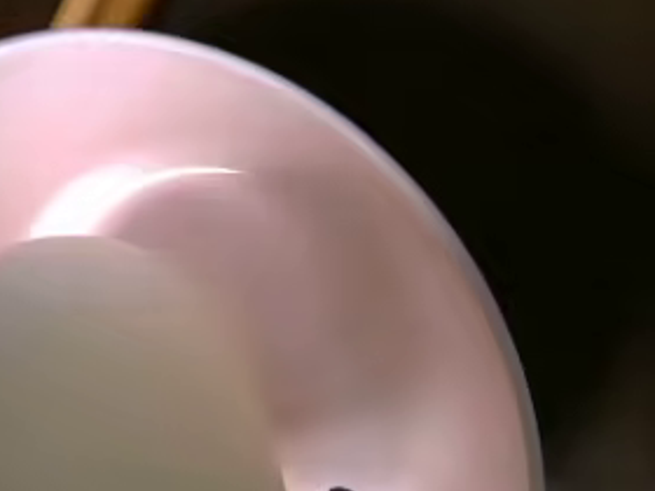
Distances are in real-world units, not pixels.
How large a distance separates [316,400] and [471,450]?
1.16 inches

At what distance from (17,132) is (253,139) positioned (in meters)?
0.04

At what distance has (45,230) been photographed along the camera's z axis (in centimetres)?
13.1

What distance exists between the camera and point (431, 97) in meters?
0.13

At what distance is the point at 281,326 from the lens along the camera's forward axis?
13.5 cm

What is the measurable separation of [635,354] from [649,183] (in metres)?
0.03

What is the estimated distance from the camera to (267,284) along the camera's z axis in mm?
134

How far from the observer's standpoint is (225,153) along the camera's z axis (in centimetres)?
12.6

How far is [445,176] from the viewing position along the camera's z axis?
13.4 centimetres

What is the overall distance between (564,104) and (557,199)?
1.6 cm

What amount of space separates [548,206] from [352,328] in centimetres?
3.9

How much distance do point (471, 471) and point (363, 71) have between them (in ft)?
0.23

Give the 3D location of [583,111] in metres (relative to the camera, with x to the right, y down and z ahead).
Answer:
(0.042, -0.022, 0.127)

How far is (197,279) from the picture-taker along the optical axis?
0.14 m

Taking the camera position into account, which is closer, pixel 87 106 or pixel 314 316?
pixel 87 106

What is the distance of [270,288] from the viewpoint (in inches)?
5.29

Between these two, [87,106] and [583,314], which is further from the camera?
[583,314]

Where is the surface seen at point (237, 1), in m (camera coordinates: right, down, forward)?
(-0.017, -0.044, 0.139)

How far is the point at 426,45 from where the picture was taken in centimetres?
13.2

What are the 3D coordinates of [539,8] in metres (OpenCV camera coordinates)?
(0.034, -0.039, 0.127)
